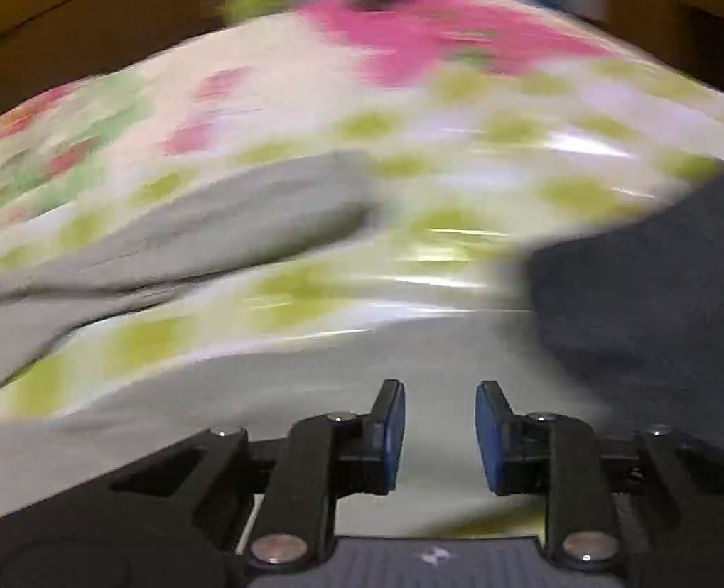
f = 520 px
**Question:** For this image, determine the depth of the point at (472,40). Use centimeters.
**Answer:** About 65.4 centimeters.

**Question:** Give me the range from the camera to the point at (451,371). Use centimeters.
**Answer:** About 27.3 centimeters.

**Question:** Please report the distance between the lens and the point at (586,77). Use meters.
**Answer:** About 0.506 meters.

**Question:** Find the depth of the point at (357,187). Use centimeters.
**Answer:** About 40.6 centimeters.

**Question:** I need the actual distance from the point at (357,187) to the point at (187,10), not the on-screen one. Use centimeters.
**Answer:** About 204.7 centimeters.

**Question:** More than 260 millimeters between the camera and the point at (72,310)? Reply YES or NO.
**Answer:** YES.

